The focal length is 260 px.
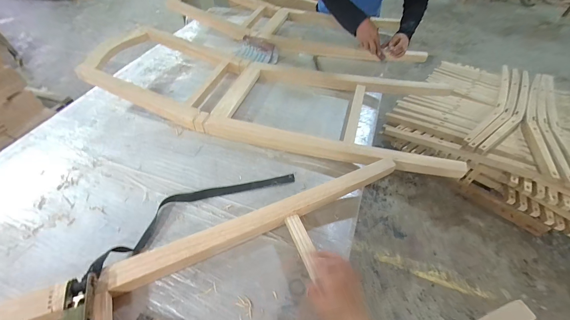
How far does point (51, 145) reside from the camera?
75.8cm

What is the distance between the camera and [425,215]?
142.4cm

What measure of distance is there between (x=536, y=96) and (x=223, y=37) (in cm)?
168.5

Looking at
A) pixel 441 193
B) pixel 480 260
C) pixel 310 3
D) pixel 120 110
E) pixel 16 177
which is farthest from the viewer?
pixel 310 3

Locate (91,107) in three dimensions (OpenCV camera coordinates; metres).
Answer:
(-0.647, -0.176, 0.870)

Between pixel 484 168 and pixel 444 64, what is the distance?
3.153 feet

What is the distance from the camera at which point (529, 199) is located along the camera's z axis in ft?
3.99

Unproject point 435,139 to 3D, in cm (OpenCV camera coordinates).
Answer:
(77.7, -10.5, 134.9)

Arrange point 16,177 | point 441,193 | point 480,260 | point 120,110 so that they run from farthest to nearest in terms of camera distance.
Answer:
point 441,193 → point 480,260 → point 120,110 → point 16,177

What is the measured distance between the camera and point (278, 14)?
4.267ft

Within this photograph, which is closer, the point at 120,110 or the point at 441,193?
the point at 120,110

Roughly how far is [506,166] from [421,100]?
0.54 meters

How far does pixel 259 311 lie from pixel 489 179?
1.36 meters

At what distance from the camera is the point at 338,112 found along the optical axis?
84.7cm

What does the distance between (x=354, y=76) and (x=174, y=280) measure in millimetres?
863

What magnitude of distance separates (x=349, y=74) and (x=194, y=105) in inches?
22.64

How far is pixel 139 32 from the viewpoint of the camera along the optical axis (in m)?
0.98

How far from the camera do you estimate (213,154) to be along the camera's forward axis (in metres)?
0.73

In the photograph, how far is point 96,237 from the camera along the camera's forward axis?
576 mm

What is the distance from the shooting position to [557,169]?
3.676 ft

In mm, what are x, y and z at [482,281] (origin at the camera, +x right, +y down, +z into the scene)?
(931, 571, 1226)

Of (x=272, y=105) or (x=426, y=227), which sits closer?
(x=272, y=105)

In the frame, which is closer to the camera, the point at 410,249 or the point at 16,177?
the point at 16,177
